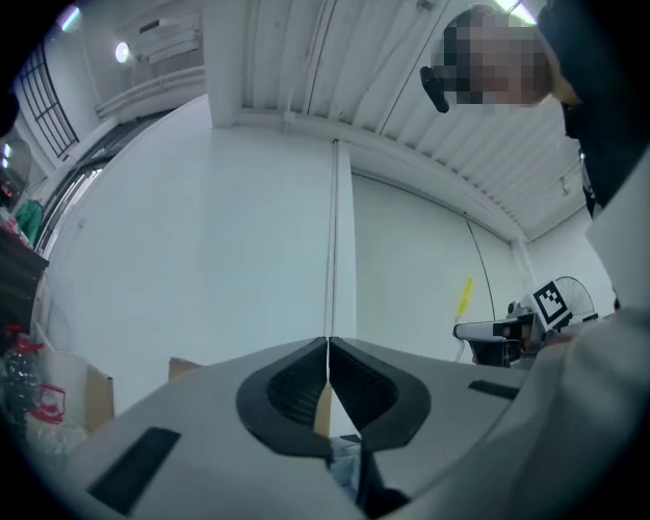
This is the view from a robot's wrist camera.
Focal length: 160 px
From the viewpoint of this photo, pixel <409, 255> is 1.10 m away.
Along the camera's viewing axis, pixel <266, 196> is 0.81 m out.
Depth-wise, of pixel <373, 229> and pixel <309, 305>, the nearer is pixel <309, 305>.
